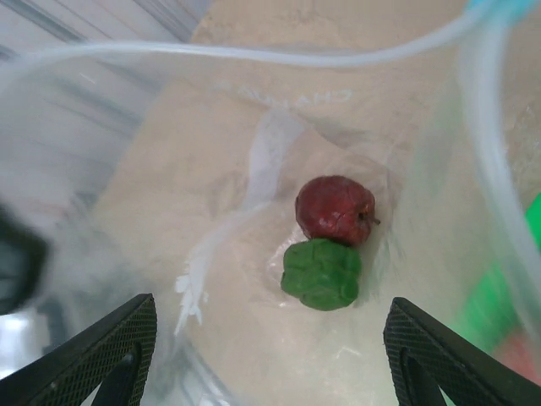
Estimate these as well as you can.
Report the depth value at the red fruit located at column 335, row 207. 311 mm
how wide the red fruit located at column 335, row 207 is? 78 mm
